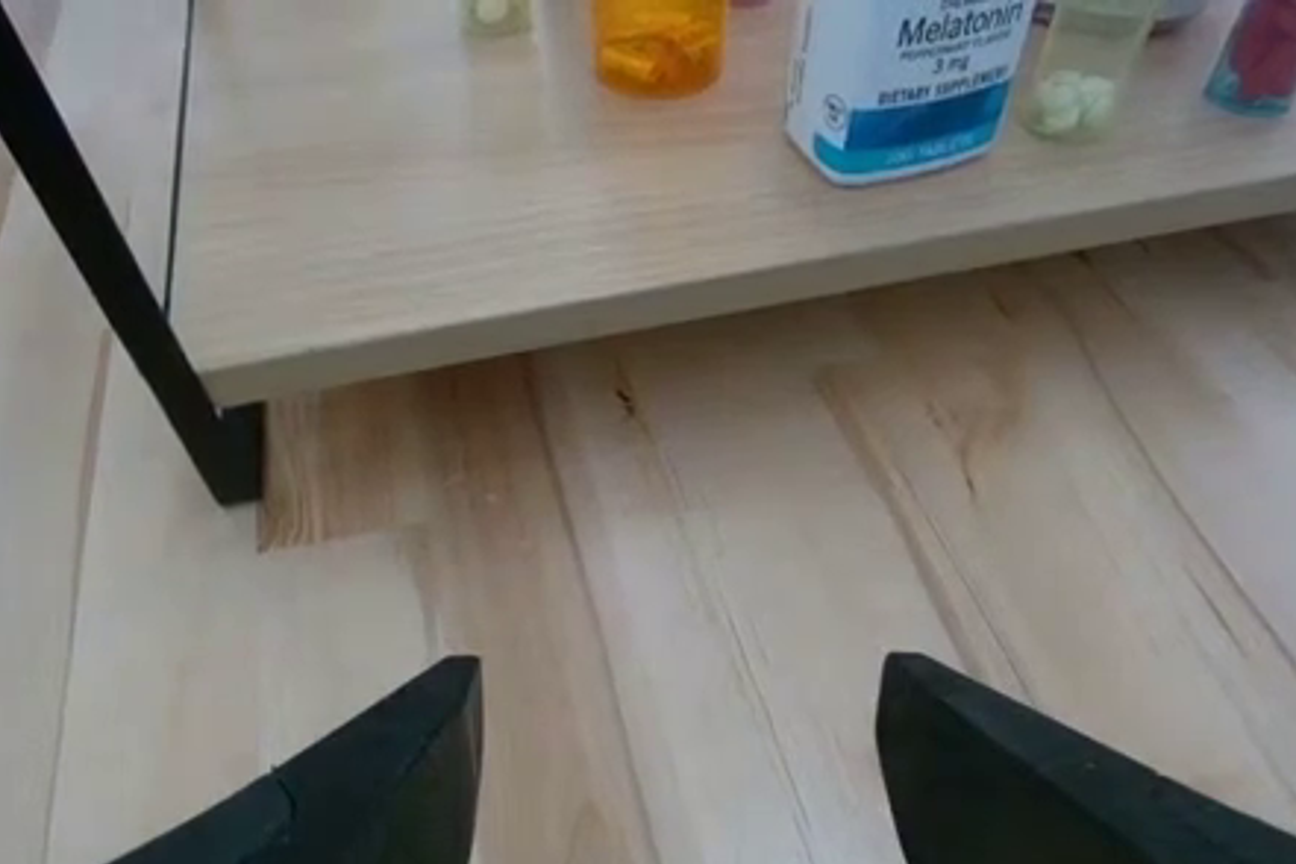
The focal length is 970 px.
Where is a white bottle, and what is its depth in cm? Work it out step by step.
Location: (900, 74)
Opposite edges: (789, 92), (1006, 92)
Size in pixels = 1006 - 789 = 217 px
Physical size ~ 5.1 cm
Distance from the camera = focal length * physical size / size in pixels = 970 * 5.1 / 217 = 22.8 cm
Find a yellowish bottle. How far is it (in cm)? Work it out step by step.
Location: (653, 54)
Opposite edges: (598, 48), (724, 48)
Size in pixels = 724 - 598 = 126 px
Physical size ~ 3.6 cm
Distance from the camera = focal length * physical size / size in pixels = 970 * 3.6 / 126 = 27.7 cm
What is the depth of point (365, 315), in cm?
22.5
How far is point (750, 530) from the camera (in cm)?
24.1
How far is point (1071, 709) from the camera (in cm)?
20.8
